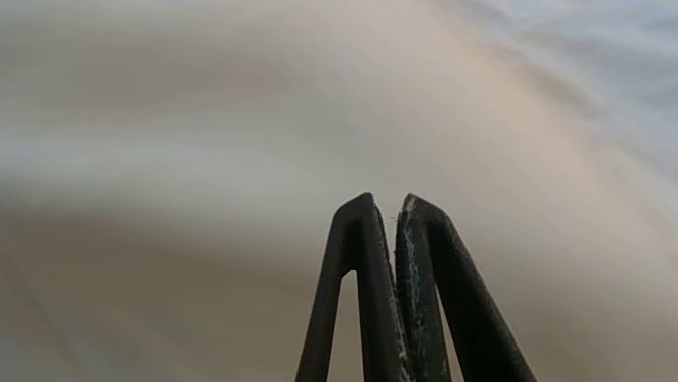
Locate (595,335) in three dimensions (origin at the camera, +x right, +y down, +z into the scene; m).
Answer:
(0.113, 0.064, 0.282)

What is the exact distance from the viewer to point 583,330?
0.282m

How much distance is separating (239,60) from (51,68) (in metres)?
0.102

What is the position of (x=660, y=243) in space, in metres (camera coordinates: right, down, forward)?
(0.137, 0.023, 0.276)

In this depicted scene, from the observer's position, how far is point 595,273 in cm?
27.3

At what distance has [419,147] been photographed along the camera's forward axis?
320 millimetres

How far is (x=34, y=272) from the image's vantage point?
1.291 feet

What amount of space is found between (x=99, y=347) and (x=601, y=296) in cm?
30.1

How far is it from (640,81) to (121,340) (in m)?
0.328

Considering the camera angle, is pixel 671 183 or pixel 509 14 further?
pixel 509 14

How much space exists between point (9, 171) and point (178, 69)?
0.105m

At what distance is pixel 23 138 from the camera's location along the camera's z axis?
0.354m

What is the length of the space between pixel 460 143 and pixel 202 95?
0.445ft

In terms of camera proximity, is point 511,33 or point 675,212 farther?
point 511,33

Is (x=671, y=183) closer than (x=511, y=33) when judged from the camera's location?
Yes

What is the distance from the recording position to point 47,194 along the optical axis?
36.1 cm

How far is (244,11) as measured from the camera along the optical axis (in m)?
0.394

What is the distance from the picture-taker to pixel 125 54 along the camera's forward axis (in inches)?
14.23

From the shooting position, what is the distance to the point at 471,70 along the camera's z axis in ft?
1.157

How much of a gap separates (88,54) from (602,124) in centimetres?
26.7

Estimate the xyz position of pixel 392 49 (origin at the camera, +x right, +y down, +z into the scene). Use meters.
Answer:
(0.030, -0.077, 0.367)
